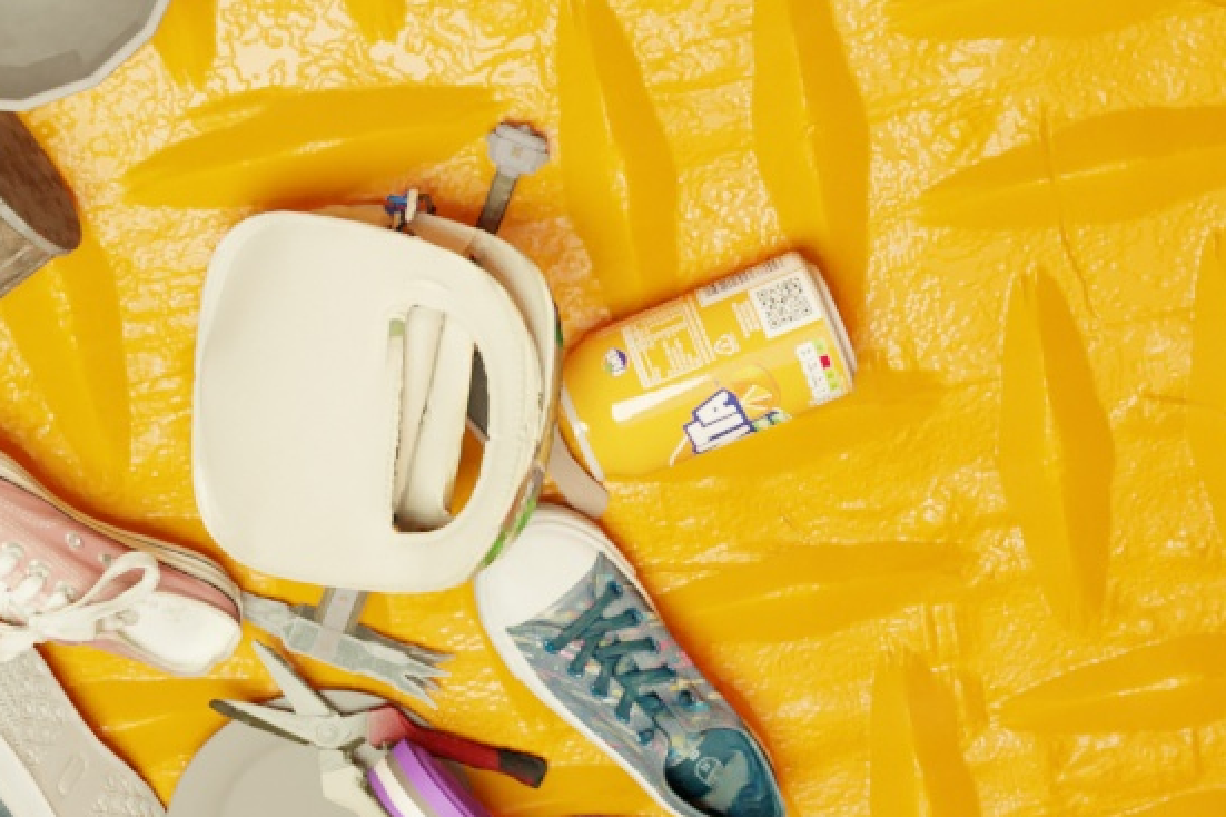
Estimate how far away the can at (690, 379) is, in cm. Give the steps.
Endpoints: (564, 427), (839, 314)
Physical span ≈ 15.2 cm
Apparent span = √((839 − 564)² + (427 − 314)²) = 297 px
Focal length ≈ 2040 px
Distance = focal length × physical span / apparent span = 2040 × 15.2 / 297 = 104.4 cm
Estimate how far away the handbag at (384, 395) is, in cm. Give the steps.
Endpoints: (382, 219), (382, 594)
Physical span ≈ 18.3 cm
Apparent span = 594 − 219 = 375 px
Distance = focal length × physical span / apparent span = 2040 × 18.3 / 375 = 99.6 cm
